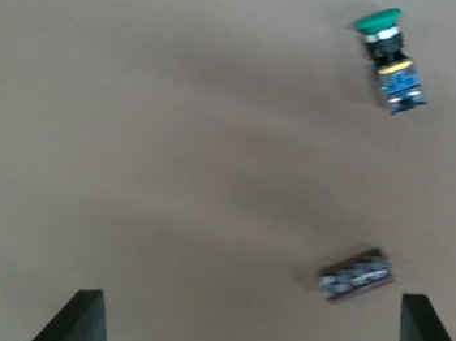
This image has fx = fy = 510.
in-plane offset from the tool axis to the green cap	8.5 centimeters to the right, then 11.2 centimeters up
